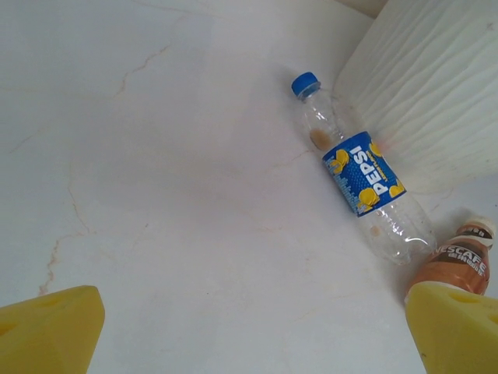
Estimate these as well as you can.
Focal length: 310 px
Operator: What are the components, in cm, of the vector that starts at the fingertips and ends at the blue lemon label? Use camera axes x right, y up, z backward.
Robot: 11.9, 3.6, -21.3
